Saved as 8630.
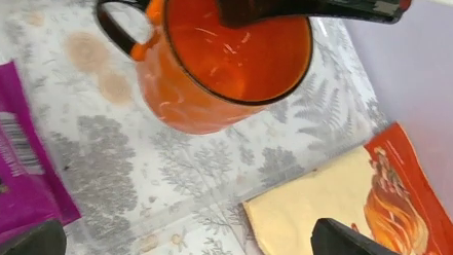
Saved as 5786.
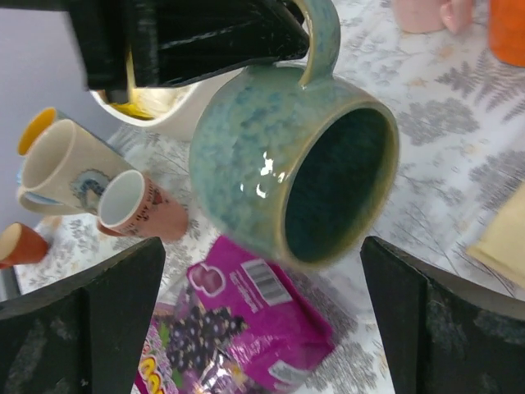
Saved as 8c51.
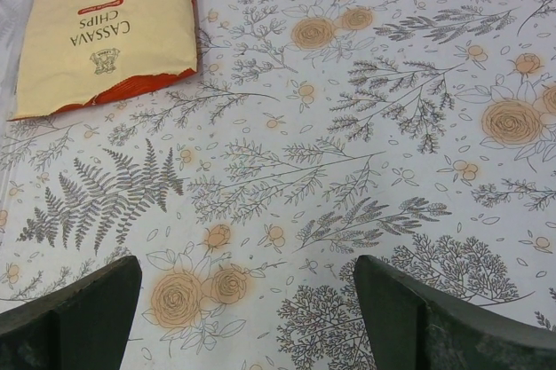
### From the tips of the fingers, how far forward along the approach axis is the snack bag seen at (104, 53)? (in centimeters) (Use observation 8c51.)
28.5 cm

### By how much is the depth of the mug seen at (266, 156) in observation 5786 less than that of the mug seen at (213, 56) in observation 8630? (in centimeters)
14.9 cm

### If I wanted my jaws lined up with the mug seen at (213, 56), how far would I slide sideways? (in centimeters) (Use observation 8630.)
1.6 cm right

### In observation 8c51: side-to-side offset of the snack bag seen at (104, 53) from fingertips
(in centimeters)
14.3 cm left

